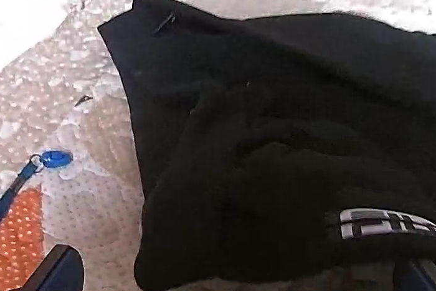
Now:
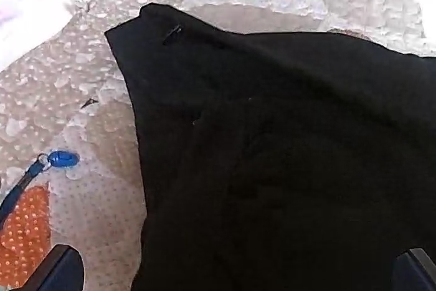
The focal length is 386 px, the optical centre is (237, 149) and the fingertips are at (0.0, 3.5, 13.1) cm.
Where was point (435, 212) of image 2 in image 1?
out of view
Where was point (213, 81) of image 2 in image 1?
[209, 69]
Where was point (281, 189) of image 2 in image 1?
[282, 177]
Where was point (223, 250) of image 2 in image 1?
[220, 247]
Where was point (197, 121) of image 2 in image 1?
[193, 111]
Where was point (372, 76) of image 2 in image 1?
[377, 55]
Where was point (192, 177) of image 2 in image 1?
[186, 170]
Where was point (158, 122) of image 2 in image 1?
[153, 114]
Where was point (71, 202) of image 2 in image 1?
[64, 203]
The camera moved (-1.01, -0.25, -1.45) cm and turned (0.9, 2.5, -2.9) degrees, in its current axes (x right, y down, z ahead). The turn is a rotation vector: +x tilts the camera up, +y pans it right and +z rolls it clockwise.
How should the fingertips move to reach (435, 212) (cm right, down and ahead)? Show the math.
In image 1: out of view, so can't triangulate
Depth by eye ≈ 19.2 cm
Right of the camera ≈ 11.0 cm
Down from the camera ≈ 3.5 cm
Offset = (right, down, depth) - fingertips = (11.0, 3.5, 19.2) - (0.0, 3.5, 13.1) = (11.0, 0.0, 6.1) cm
Between the fingers? no
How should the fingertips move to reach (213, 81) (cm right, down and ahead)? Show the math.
In image 1: (209, 69)
Lens distortion: small
Corrected for the turn = (209, 69) rotated by (-0.9, -2.5, 2.9) degrees = (196, 73)
Parallax in x = 196 - 213 = -17 px
Pixels from centre = 196 - 237 = -41 px
Depth = (focal length · move right - pixels from centre · move ahead) / parallax = (386 · (-1.01) - (-41) · (-1.45)) / (-17) = (-389.86 - 59.45) / (-17) = -449.31 / (-17) = 26.4 cm
Right of the camera = (x - centre x) · depth / focal length = (213 - 237) · 26.4 / 386 = -1.6 cm
Down from the camera = (y - centre y) · depth / focal length = (81 - 149) · 26.4 / 386 = -4.7 cm
Offset = (right, down, depth) - fingertips = (-1.6, -4.7, 26.4) - (0.0, 3.5, 13.1) = (-1.6, -8.2, 13.3) cm
Between the fingers? no
